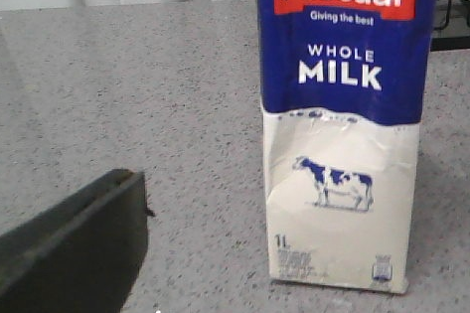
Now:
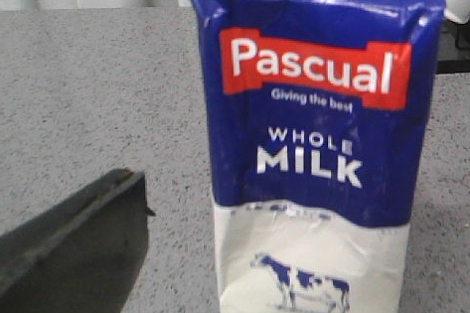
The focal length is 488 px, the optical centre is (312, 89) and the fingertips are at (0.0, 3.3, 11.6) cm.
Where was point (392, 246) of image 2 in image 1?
[406, 142]
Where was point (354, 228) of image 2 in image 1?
[375, 127]
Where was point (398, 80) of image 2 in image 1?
out of view
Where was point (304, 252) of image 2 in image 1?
[336, 153]
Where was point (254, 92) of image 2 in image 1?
[297, 14]
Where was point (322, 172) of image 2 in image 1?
[350, 80]
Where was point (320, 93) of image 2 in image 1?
[348, 11]
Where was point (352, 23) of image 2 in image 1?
out of view
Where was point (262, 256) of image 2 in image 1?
[302, 159]
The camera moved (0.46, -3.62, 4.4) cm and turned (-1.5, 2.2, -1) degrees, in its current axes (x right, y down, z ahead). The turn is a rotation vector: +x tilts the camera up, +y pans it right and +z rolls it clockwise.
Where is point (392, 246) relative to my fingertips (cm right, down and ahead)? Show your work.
Match in image 1: (406, 142)
Lens distortion: small
Without the rotation = (406, 142) rotated by (1.5, -2.2, 1) degrees = (386, 130)
Shift in y = 130 - 246 = -116 px
Pixels from centre = 130 - 89 = 41 px
Depth = (focal length * move down - pixels from centre * move ahead) / shift = (488 * (-3.62) - 41 * 4.4) / (-116) = (-1766.56 - 180.4) / (-116) = -1946.96 / (-116) = 16.8 cm
Right of the camera = (x - centre x) * depth / focal length = (392 - 312) * 16.8 / 488 = 2.8 cm
Down from the camera = (y - centre y) * depth / focal length = (246 - 89) * 16.8 / 488 = 5.4 cm
Offset = (right, down, depth) - fingertips = (2.8, 5.4, 16.8) - (0.0, 3.3, 11.6) = (2.8, 2.1, 5.2) cm
Would closing now pinch that exact spot? no
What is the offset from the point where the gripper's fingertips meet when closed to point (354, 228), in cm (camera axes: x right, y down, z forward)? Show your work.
Match in image 1: (375, 127)
Lens distortion: small
Without the rotation = (375, 127) rotated by (1.5, -2.2, 1) degrees = (355, 115)
Shift in y = 115 - 228 = -113 px
Pixels from centre = 115 - 89 = 26 px
Depth = (focal length * move down - pixels from centre * move ahead) / shift = (488 * (-3.62) - 26 * 4.4) / (-113) = (-1766.56 - 114.4) / (-113) = -1880.96 / (-113) = 16.6 cm
Right of the camera = (x - centre x) * depth / focal length = (354 - 312) * 16.6 / 488 = 1.4 cm
Down from the camera = (y - centre y) * depth / focal length = (228 - 89) * 16.6 / 488 = 4.7 cm
Offset = (right, down, depth) - fingertips = (1.4, 4.7, 16.6) - (0.0, 3.3, 11.6) = (1.4, 1.4, 5.0) cm
Would closing now pinch that exact spot? no
